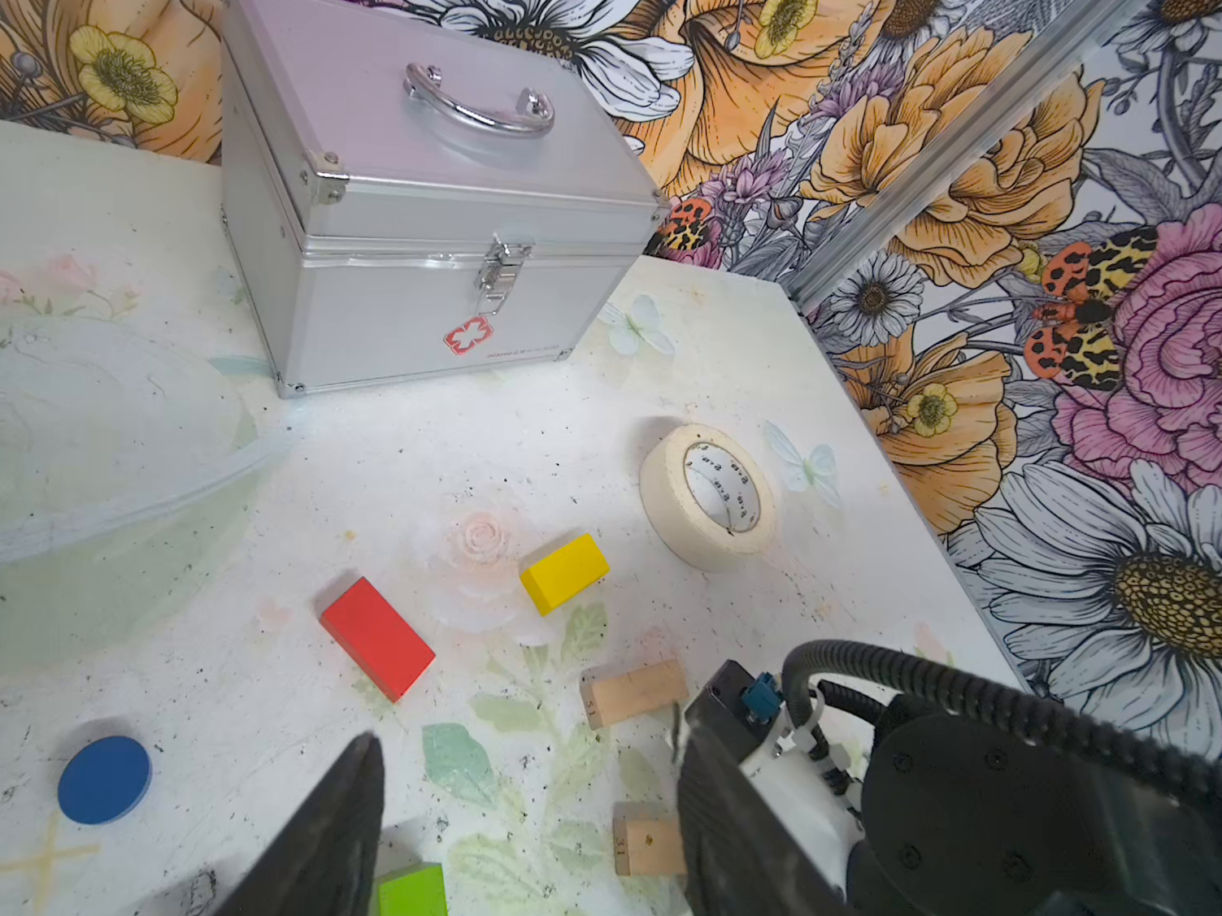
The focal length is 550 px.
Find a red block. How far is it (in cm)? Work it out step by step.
Position in the image: (362, 622)
Opposite edges: (339, 597), (415, 680)
Size in pixels = √((415 - 339)² + (680 - 597)²) = 113 px
Real size ≈ 6.0 cm
Distance = focal length × real size / size in pixels = 550 × 6.0 / 113 = 29.2 cm
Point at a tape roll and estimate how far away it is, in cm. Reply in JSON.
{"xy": [714, 524], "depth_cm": 43.1}
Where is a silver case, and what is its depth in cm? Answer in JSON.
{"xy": [367, 240], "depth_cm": 28.6}
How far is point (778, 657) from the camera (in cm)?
44.4
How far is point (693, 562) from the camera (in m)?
0.45
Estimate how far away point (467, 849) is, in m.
0.28
